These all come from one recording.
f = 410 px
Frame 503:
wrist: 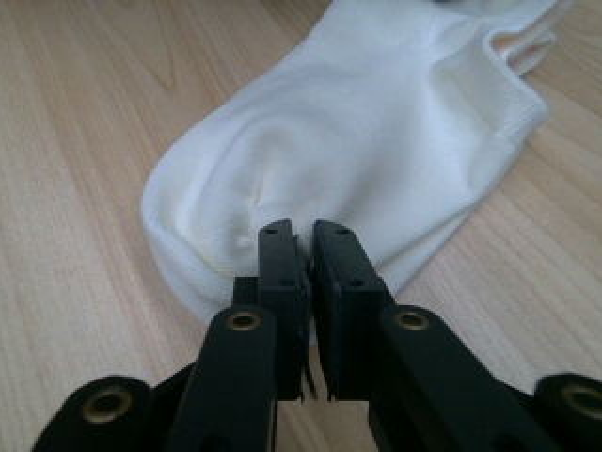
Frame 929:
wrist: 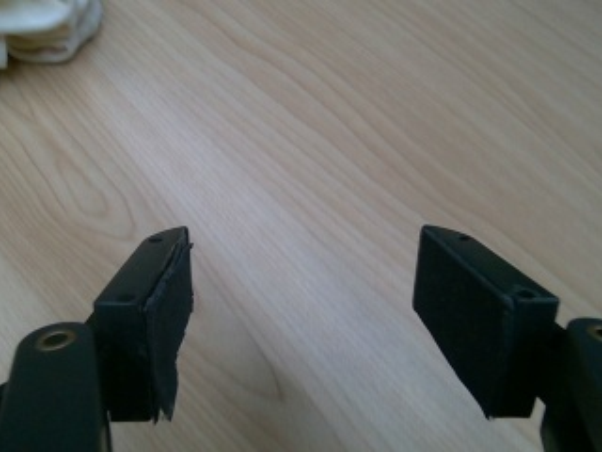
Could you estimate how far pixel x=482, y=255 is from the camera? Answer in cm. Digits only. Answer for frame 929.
8.6
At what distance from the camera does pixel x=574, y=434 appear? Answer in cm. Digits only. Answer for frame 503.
5.1
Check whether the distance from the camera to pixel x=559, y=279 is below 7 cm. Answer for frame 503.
No
